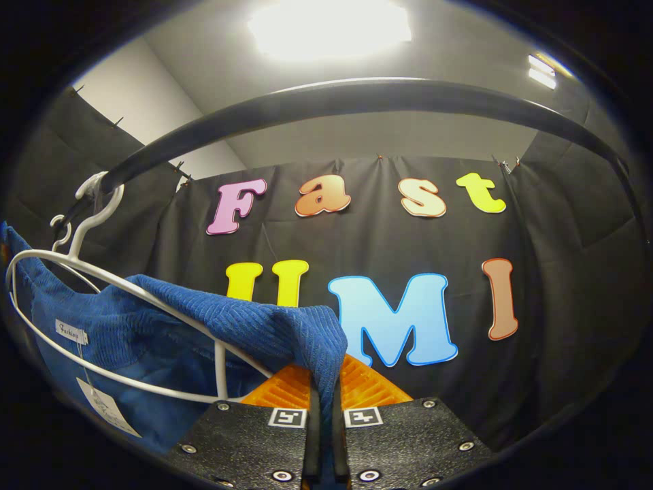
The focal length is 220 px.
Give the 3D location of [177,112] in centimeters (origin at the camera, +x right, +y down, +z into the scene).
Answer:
(-143.4, -146.8, 134.1)

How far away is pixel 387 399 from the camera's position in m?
0.074

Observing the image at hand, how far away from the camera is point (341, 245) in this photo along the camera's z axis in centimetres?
68.5

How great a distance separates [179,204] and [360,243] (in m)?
0.965

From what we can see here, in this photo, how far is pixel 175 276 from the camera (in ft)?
2.399

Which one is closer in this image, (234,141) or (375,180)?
(375,180)

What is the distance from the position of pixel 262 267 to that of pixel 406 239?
18.74 inches

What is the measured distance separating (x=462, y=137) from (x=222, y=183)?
2368 millimetres

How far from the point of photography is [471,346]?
0.425 m

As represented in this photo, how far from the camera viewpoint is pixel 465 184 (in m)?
0.734

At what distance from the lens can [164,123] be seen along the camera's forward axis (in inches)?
50.87

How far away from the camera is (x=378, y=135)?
77.75 inches

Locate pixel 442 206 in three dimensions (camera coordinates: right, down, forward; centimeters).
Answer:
(41.6, -15.9, 69.5)

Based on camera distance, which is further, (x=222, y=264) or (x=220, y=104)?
(x=220, y=104)

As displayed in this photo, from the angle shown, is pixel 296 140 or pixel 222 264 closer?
pixel 222 264

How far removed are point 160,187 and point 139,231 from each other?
33.9 cm

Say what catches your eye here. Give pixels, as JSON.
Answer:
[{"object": "white hanger", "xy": [113, 286]}, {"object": "black rail", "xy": [364, 99]}, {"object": "blue shirt", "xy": [296, 330]}]

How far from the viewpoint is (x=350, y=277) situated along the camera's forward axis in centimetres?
60.4
